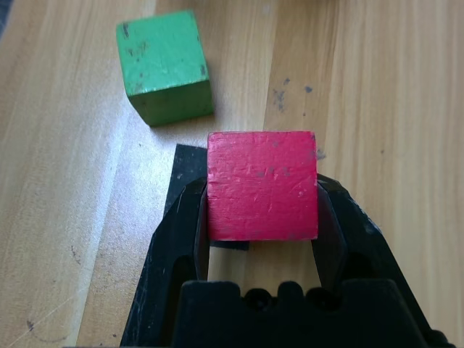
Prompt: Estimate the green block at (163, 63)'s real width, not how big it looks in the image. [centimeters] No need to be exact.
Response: 4 centimeters

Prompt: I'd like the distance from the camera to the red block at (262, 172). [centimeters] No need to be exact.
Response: 10 centimeters

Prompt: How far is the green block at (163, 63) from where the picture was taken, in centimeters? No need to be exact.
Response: 13 centimeters

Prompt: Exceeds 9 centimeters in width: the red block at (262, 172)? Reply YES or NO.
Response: NO

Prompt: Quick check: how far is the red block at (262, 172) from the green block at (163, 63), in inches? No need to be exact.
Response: 3 inches

